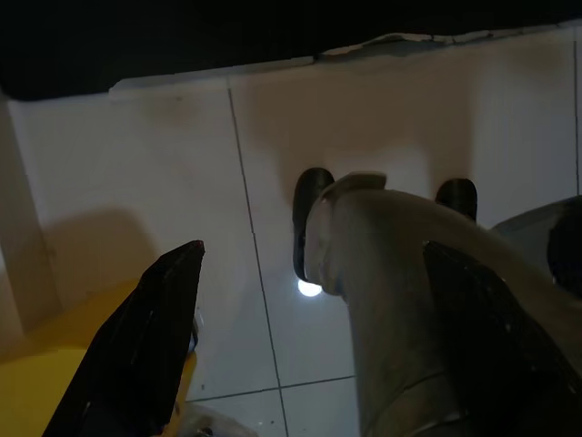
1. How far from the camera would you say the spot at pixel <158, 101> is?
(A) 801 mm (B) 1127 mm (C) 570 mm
(C) 570 mm
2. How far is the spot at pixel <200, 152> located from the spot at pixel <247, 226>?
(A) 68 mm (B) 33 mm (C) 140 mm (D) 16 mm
(C) 140 mm
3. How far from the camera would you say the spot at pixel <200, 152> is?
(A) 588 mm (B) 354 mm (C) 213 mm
(A) 588 mm
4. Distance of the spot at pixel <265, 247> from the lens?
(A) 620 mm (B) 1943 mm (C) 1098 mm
(A) 620 mm
